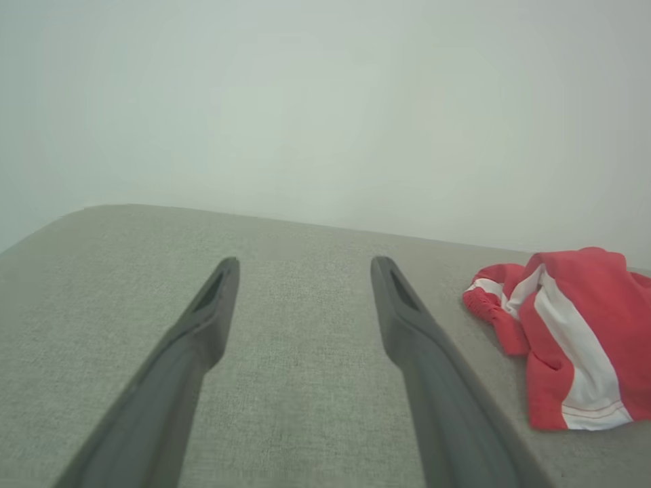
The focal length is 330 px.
### Which is the far one, the spot at (287, 218) or the spot at (425, 337)?
The spot at (287, 218)

### Please report the distance between the lens and the spot at (374, 183). No need to be exact.
Roughly 25 inches

### Tell me how far into the scene the spot at (121, 354) sits, measured from the camera. No need to be exact.
Roughly 9 inches

### Which is closer to the camera if you compare the spot at (161, 256) and the spot at (26, 222)?
The spot at (161, 256)

### Measure the spot at (399, 329) to the spot at (287, 218), straight line. No need to be exact.
Roughly 23 inches

### What's the distance to the spot at (399, 329) from the camera position? No need to be exact.
Roughly 3 inches

### Report the point-to-point distance between the spot at (425, 337) and the spot at (121, 354). No need to be exact.
Roughly 9 inches

### Measure the straight-line distance from the spot at (161, 256) to the spot at (374, 183). No need to be exact.
Roughly 16 inches

